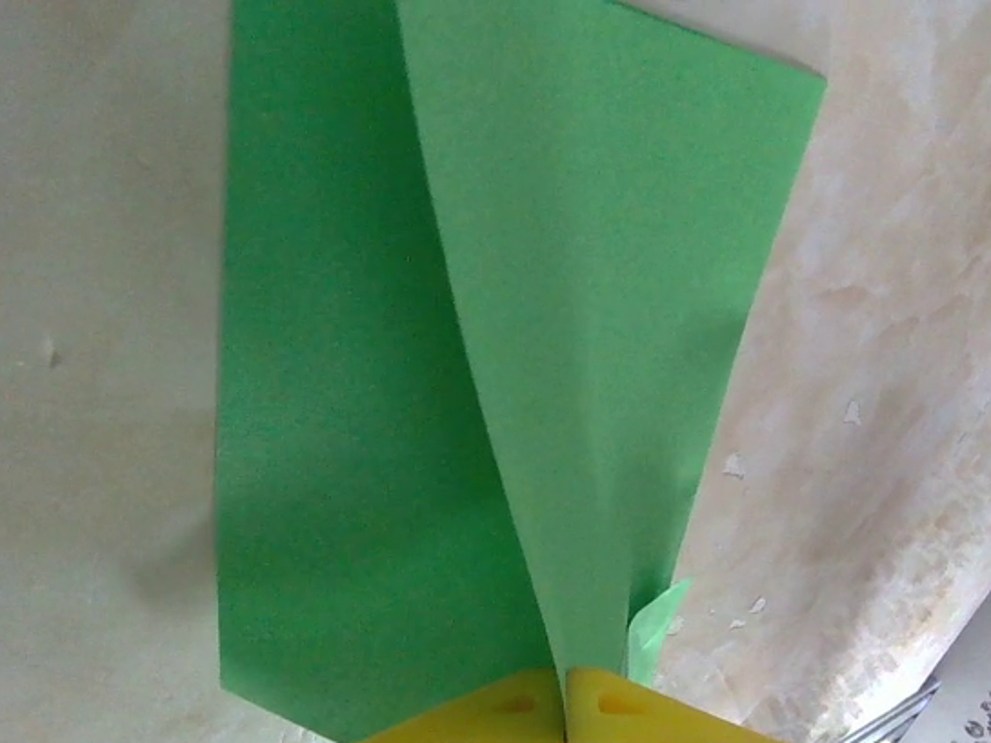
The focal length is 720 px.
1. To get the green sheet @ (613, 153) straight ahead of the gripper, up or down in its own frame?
Up
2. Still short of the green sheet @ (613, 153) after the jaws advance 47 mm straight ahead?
Nope
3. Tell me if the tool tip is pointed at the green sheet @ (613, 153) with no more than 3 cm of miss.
Nope
